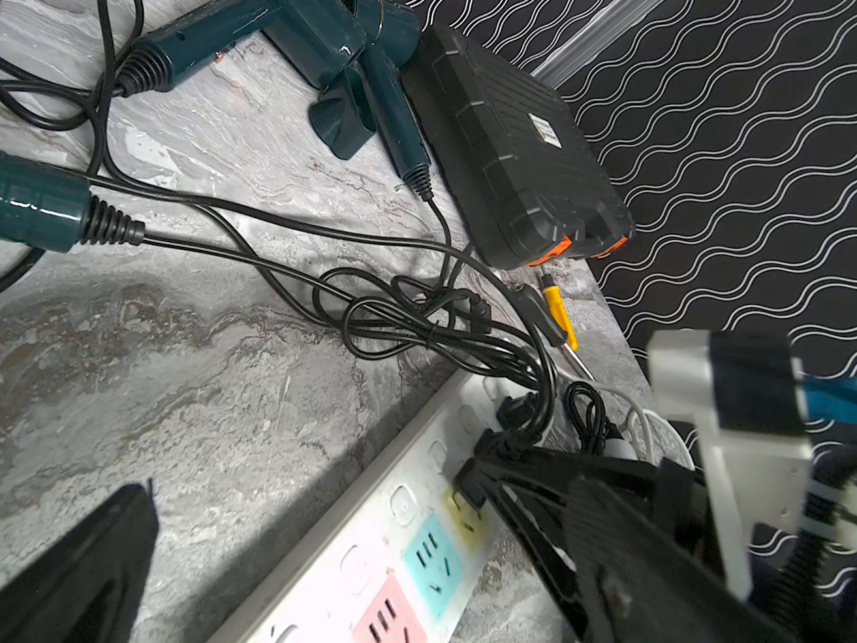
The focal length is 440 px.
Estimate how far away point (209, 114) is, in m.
0.310
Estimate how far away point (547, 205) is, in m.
0.446
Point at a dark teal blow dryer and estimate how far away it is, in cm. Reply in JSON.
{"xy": [349, 35], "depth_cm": 37.5}
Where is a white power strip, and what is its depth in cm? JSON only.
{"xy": [358, 607], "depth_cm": 19.2}
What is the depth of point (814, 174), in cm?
54.4
